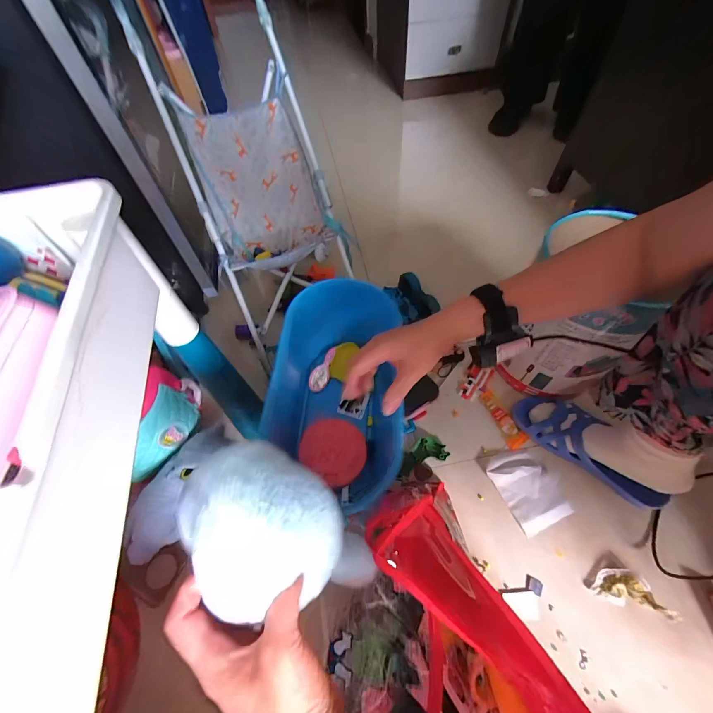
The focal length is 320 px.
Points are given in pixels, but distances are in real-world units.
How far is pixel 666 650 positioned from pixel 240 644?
2.004ft

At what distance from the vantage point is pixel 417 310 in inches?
31.15

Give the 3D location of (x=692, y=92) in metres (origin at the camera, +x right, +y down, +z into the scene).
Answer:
(0.924, -0.728, 0.894)

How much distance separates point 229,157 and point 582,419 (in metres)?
0.86

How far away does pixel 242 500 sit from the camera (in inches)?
8.83

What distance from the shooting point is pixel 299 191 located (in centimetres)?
73.1

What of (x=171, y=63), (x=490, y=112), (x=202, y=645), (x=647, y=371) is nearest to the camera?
(x=202, y=645)

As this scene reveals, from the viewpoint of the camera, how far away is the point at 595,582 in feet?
1.66

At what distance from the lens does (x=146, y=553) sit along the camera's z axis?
19.93 inches

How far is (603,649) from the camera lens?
0.47m

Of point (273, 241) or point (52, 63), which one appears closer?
point (52, 63)

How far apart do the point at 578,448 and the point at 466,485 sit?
205 millimetres

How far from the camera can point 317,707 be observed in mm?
206

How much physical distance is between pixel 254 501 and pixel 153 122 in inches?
40.71

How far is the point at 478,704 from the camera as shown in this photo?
1.242ft

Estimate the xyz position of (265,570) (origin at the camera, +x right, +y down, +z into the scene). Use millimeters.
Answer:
(-65, 153, 232)

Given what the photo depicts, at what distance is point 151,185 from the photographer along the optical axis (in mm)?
577

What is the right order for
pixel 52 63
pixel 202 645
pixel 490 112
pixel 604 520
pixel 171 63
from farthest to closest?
pixel 490 112 > pixel 171 63 > pixel 604 520 > pixel 52 63 > pixel 202 645

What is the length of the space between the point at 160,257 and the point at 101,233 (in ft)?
1.68

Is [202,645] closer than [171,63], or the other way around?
[202,645]

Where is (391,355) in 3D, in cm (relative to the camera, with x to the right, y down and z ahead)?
(4.1, -0.1, 38.3)

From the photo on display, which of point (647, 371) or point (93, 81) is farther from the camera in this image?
point (93, 81)

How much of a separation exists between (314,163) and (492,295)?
0.48 metres
